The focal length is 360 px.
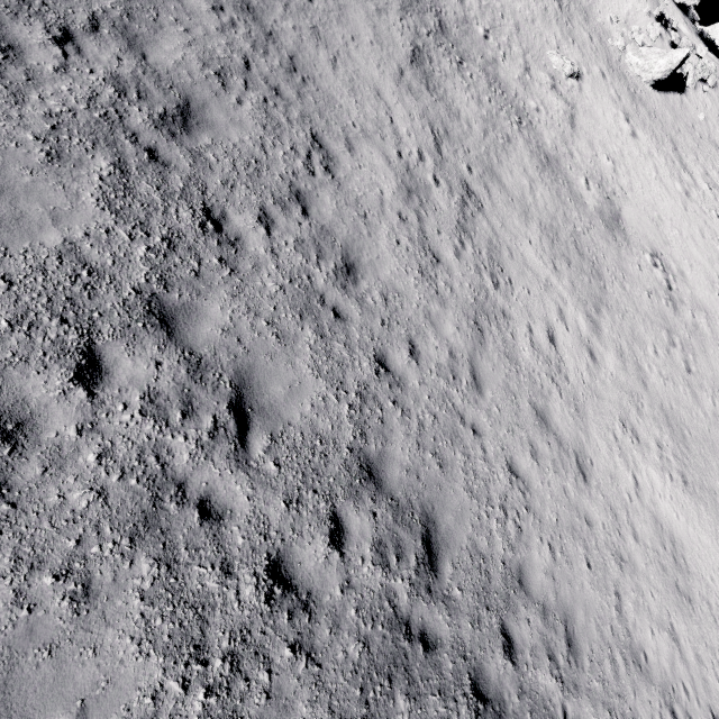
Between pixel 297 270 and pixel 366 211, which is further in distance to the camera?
pixel 366 211

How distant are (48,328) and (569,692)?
10.8 meters

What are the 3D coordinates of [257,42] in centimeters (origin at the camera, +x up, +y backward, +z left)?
(782, -886, 251)

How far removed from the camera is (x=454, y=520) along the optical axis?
6977 mm

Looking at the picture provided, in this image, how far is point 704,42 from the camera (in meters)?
36.3

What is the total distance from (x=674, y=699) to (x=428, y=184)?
47.6 feet

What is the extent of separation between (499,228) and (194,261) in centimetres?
1016

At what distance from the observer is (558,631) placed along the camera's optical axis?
7.38 metres

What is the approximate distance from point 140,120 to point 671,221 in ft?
77.6

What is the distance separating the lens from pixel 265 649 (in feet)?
14.8

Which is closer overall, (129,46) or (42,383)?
(42,383)

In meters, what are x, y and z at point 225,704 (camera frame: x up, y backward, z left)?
(-3.93, -4.09, 1.53)

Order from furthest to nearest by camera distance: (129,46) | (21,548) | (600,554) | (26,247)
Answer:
(600,554) > (129,46) > (26,247) > (21,548)

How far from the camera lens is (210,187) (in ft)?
21.6

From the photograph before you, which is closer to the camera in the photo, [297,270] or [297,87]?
[297,270]

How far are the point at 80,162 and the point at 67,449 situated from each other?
4.28 metres

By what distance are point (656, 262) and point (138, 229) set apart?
2015 centimetres

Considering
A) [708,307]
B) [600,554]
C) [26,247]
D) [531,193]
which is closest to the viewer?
[26,247]

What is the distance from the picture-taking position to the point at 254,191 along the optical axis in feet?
23.4

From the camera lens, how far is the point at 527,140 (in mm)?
15547

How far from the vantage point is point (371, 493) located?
20.2 ft

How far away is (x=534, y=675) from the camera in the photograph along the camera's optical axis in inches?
264

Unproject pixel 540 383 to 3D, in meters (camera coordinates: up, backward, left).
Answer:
(-0.69, -10.25, -5.17)
